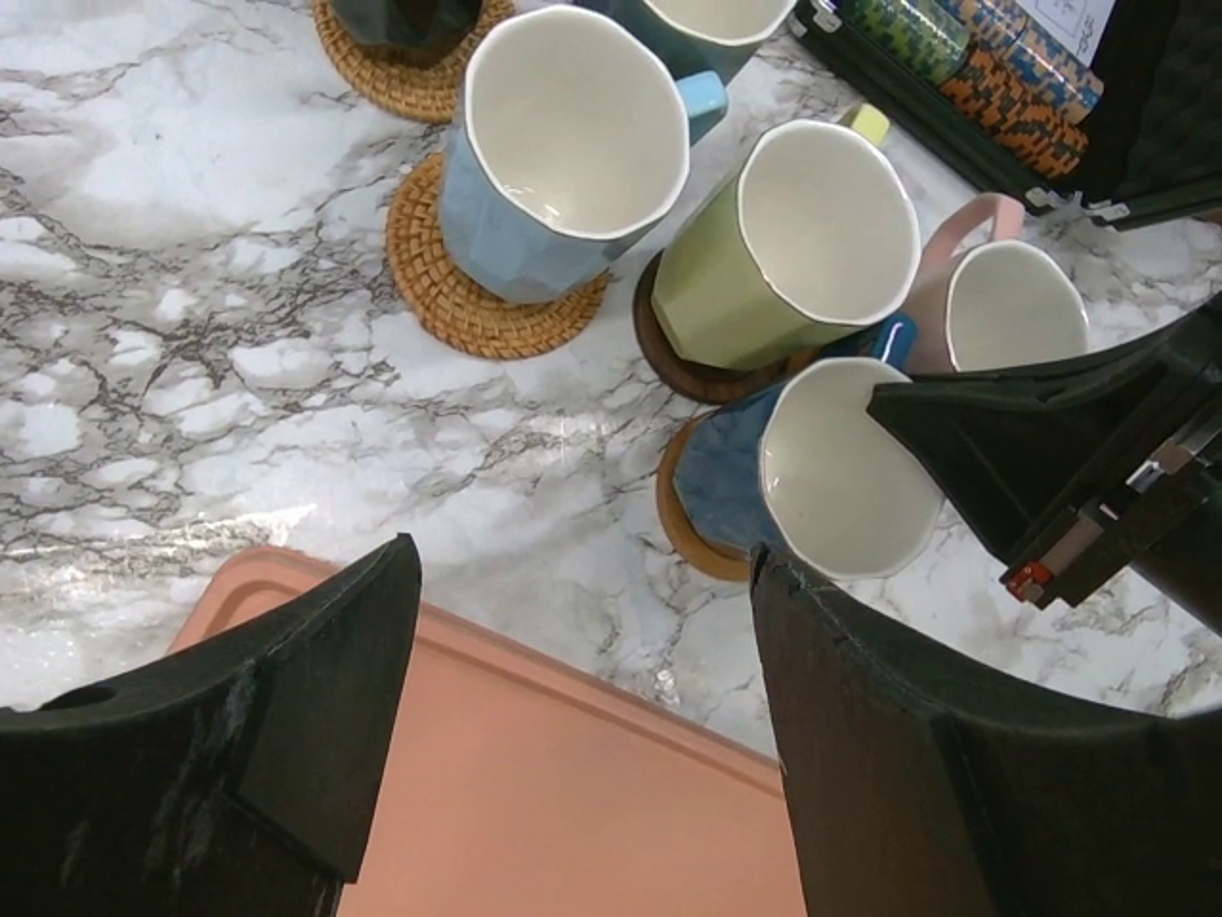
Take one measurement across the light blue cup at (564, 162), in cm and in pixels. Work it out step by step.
Physical span ≈ 7.6 cm
Opposite edges: (459, 105), (663, 217)
Span in the image = sqrt((663 - 459)^2 + (217 - 105)^2) = 233 px
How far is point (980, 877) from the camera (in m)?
0.063
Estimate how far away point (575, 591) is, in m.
0.359
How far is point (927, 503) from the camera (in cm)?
29.0
